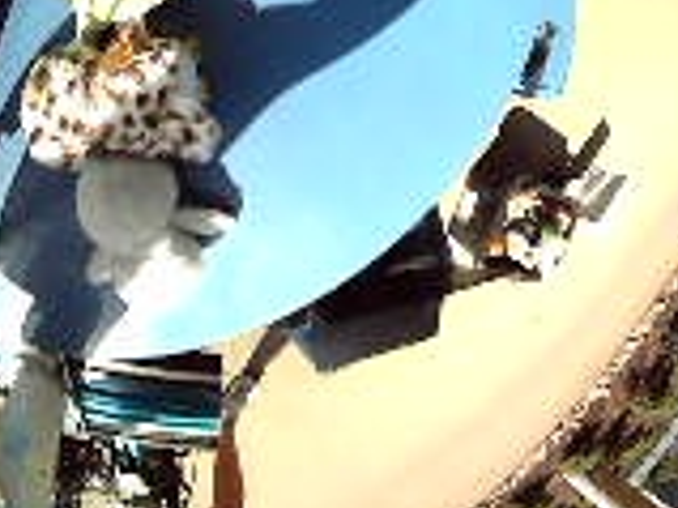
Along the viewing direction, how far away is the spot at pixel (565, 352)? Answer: 8ft
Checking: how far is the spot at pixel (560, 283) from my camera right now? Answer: 6ft
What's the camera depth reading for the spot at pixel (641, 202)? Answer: 6ft
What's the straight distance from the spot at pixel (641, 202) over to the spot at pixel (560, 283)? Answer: 4ft
